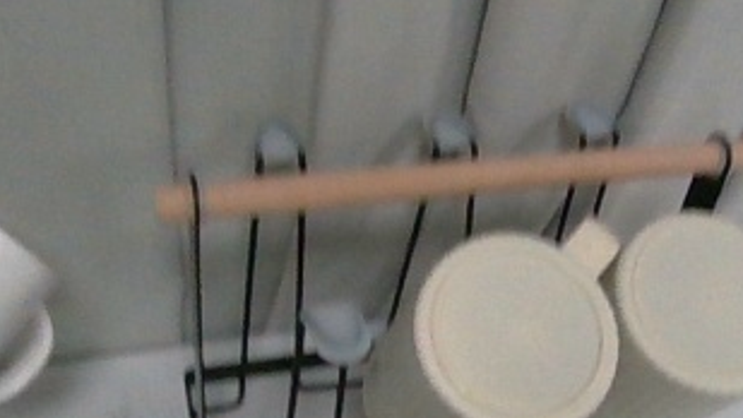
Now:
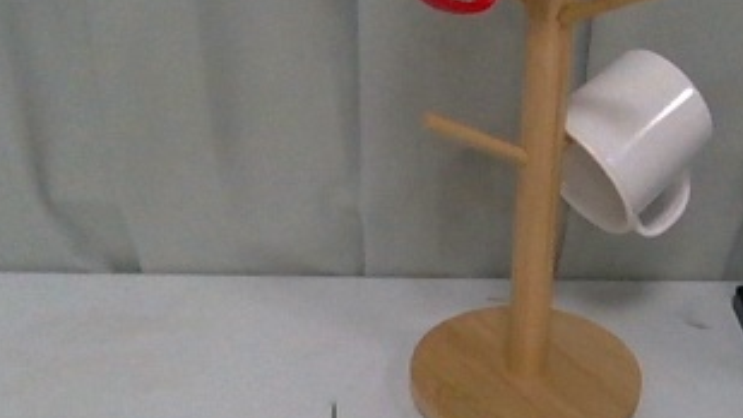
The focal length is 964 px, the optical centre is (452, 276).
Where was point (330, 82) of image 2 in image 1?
out of view
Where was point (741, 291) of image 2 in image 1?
[190, 376]
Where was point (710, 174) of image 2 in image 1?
[116, 256]
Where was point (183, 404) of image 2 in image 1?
out of view
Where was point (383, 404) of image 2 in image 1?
out of view
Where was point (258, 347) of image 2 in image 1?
out of view
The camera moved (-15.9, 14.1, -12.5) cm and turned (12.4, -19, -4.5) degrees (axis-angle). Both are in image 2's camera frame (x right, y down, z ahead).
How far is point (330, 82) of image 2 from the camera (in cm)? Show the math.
In image 1: out of view, so can't triangulate
Estimated depth: about 53.2 cm
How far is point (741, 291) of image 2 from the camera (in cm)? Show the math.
In image 1: (190, 376)
Lens distortion: small
With the camera's turn undone = (190, 376) rotated by (-12.4, 19, 4.5) degrees = (497, 580)
Disparity in y = 580 - 291 = 289 px
Pixels from centre = 580 - 276 = 304 px
Depth = (focal length * move down - pixels from centre * move ahead) / disparity = (964 * 14.1 - 304 * (-12.5)) / 289 = (13592.4 - (-3800)) / 289 = 17392.4 / 289 = 60.2 cm
